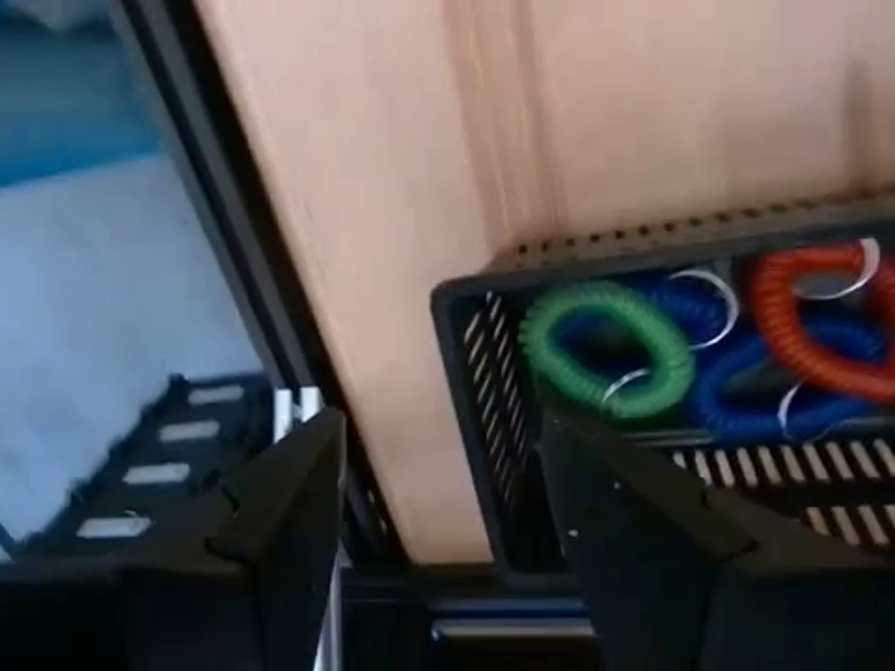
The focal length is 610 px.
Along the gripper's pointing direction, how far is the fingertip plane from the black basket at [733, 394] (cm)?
8.9cm
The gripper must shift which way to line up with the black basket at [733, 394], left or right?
right
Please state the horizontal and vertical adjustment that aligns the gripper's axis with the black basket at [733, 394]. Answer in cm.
right: 10.5cm, down: 3.6cm
